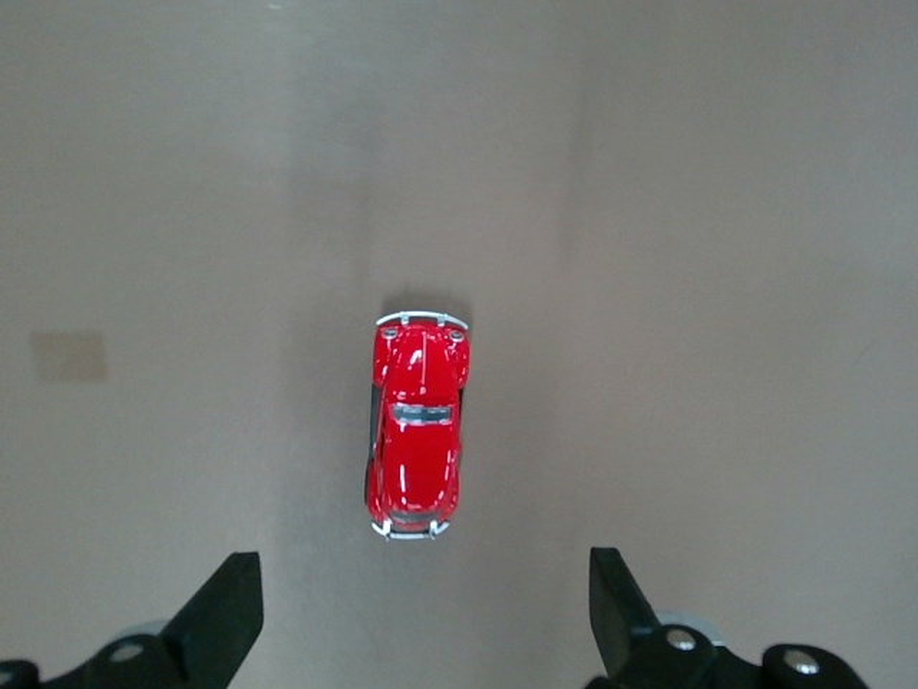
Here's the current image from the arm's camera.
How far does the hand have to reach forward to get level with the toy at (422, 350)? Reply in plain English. In the pointing direction, the distance still to close between the jaws and the toy at (422, 350) is 9.2 centimeters.
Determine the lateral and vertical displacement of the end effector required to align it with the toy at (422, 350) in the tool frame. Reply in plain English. The in-plane displacement from the gripper axis to the toy at (422, 350) amounts to 0.8 centimeters left and 5.4 centimeters up.
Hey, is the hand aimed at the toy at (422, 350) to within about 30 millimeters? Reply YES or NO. NO
